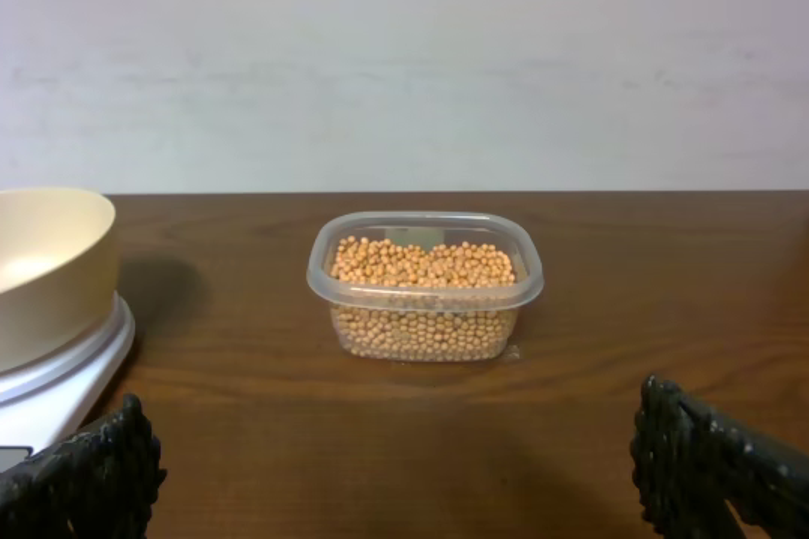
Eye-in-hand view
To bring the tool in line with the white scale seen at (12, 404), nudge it left.
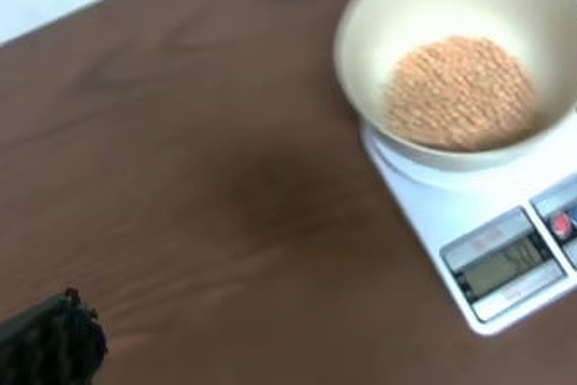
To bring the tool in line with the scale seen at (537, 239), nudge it right.
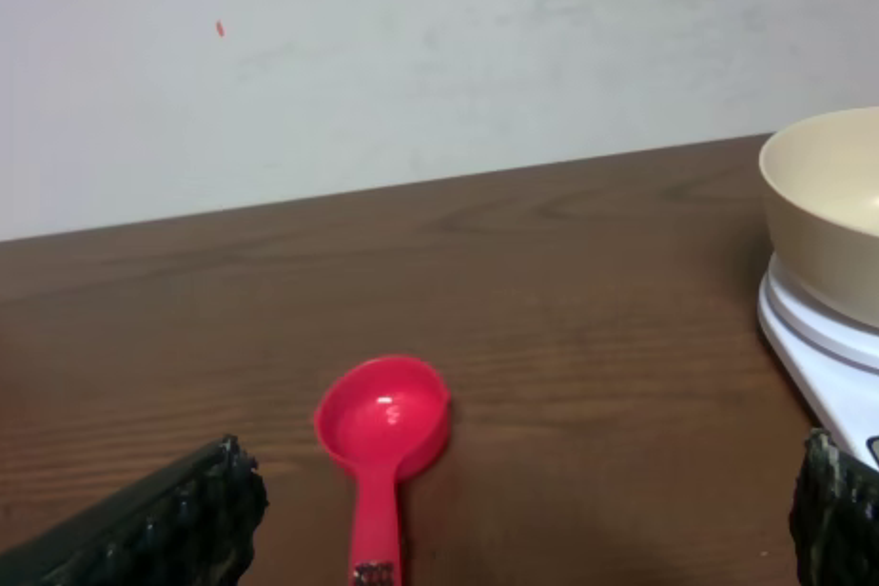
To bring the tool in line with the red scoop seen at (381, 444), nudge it left.
